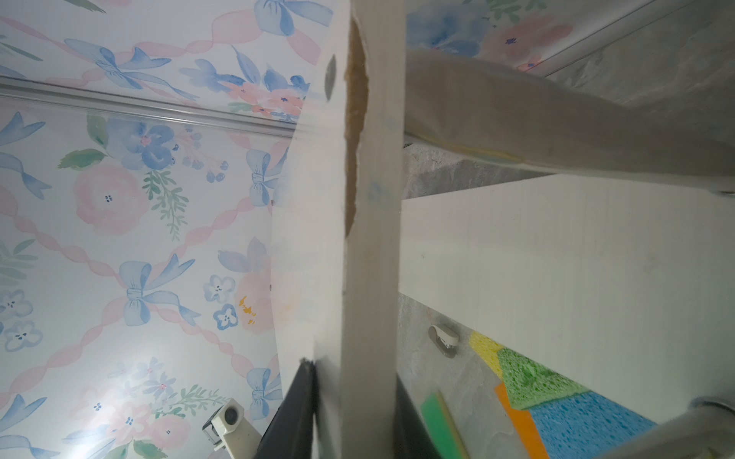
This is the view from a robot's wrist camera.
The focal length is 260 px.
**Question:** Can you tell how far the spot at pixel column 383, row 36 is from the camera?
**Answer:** About 6.1 cm.

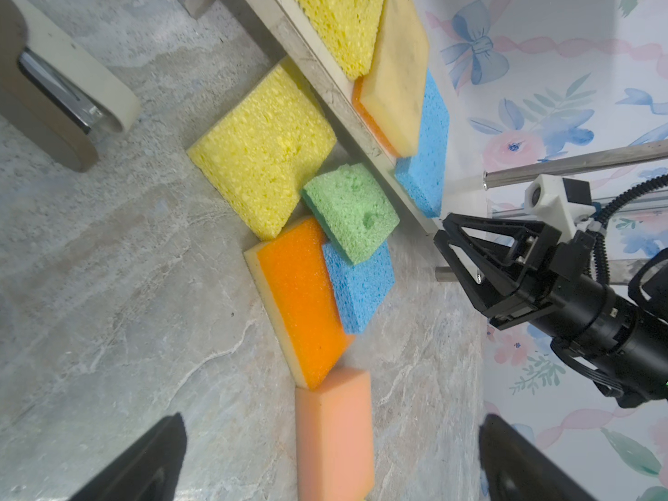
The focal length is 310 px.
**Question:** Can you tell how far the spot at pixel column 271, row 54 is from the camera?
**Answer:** About 24.8 cm.

